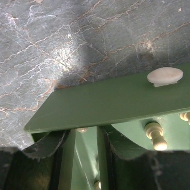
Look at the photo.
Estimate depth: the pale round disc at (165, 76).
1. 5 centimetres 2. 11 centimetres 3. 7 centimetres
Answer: 2. 11 centimetres
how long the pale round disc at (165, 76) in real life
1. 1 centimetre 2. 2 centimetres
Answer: 2. 2 centimetres
